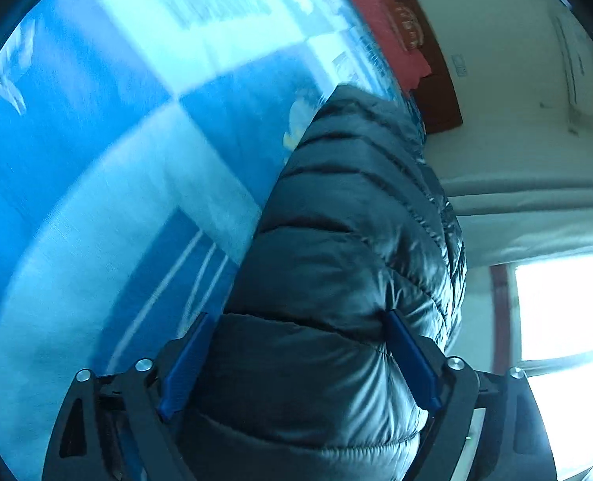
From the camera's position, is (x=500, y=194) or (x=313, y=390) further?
(x=500, y=194)

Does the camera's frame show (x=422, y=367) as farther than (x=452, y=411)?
Yes

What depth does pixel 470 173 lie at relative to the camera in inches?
40.52

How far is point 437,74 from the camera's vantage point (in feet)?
3.62

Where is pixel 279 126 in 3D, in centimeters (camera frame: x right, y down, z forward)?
(-1.3, -8.8, 17.0)

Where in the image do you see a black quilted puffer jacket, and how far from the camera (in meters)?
(348, 243), 0.114 meters

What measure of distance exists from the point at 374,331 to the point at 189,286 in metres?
0.09

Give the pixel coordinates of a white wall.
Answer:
(513, 118)

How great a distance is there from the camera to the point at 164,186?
9.7 cm

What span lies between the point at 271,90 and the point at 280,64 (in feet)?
0.14

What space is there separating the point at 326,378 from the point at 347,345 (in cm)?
1.7

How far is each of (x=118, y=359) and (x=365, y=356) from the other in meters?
0.10

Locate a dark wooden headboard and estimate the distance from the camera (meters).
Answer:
[438,82], 1.145 meters

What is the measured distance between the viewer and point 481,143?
1.14 meters

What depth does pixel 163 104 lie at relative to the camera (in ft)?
0.31

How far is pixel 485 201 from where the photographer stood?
767 mm

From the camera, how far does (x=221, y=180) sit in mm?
124

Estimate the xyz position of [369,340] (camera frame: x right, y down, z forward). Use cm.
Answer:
(3.2, 4.4, 9.7)

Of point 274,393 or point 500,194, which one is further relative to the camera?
point 500,194

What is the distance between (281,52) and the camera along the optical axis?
0.18 meters
